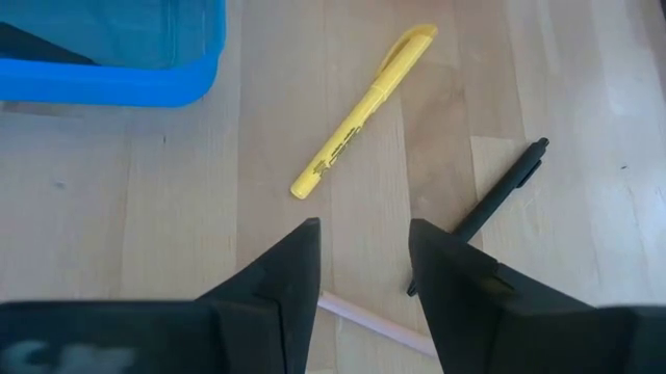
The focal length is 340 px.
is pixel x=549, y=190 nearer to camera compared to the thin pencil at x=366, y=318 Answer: no
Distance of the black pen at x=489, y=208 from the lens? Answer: I'd estimate 19.7 cm.
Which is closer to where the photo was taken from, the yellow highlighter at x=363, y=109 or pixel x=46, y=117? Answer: Pixel x=46, y=117 is closer.
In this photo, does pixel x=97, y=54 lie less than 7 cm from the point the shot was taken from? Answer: no
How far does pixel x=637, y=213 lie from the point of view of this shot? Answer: Roughly 24.6 cm from the viewpoint.
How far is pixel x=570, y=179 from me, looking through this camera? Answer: About 23.1 cm.
